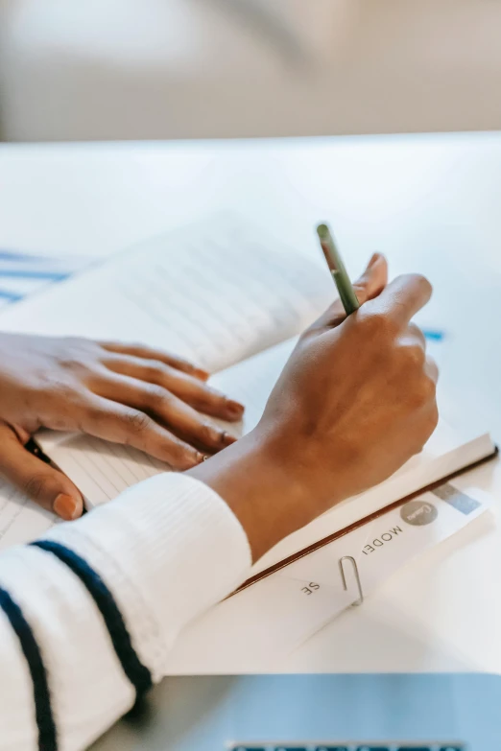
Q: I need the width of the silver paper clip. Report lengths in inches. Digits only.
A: 0.3
